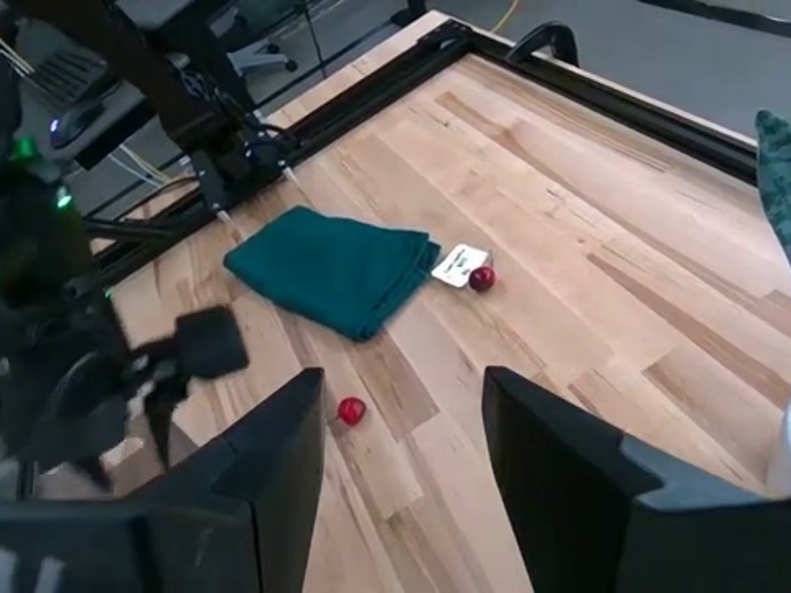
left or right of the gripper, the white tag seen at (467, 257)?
Right.
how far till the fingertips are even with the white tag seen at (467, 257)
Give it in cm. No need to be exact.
40 cm along the approach axis.
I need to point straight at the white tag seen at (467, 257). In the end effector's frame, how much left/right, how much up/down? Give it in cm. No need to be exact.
Shift 9 cm right and 9 cm down.
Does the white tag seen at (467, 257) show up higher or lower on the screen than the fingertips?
In the picture, the white tag seen at (467, 257) appears higher than the fingertips.
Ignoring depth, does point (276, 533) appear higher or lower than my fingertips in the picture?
In the picture, point (276, 533) appears lower than the fingertips.
